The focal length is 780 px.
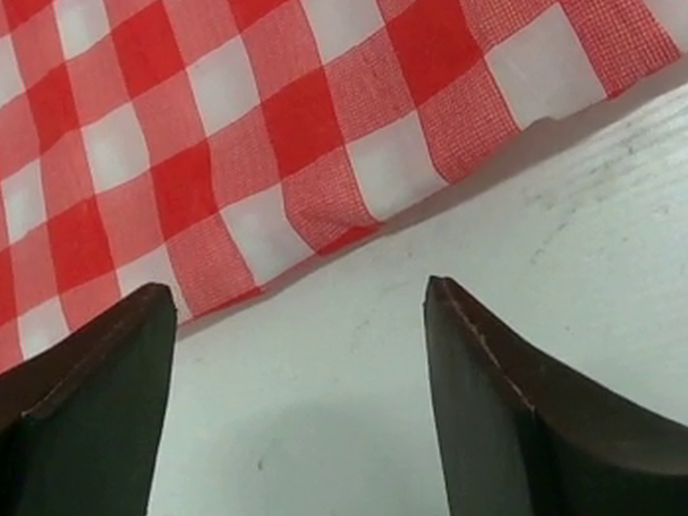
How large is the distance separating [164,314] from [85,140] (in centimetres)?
21.4

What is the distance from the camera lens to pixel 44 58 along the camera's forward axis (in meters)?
0.345

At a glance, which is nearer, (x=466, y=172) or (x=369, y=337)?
(x=466, y=172)

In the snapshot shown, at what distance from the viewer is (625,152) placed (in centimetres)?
23.5

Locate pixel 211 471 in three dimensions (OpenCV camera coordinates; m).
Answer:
(-0.051, 0.082, 0.305)

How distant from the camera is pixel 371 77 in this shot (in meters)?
0.262

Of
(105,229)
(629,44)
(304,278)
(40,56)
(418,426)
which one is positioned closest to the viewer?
(629,44)

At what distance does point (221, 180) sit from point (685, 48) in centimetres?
16.6

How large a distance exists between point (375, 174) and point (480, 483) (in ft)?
0.549

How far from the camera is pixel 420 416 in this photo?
0.871 feet

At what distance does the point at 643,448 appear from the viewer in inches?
2.79

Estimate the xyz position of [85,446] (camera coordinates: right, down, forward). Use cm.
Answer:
(-3.2, 2.3, 9.8)

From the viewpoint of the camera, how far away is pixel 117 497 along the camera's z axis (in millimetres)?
112

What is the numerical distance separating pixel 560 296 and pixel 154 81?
7.14 inches

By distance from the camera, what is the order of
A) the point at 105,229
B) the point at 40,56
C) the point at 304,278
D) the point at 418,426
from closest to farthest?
the point at 418,426, the point at 304,278, the point at 105,229, the point at 40,56

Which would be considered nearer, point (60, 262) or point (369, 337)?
point (369, 337)

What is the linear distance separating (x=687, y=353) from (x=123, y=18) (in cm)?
25.1

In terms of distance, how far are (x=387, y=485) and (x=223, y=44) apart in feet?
0.571

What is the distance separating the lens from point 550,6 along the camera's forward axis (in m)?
0.225

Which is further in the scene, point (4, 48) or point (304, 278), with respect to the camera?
point (4, 48)

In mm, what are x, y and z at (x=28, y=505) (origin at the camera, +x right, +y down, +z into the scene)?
(-32, 25, 80)

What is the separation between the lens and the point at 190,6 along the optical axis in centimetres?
30.6

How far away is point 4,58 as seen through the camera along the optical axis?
35.9cm
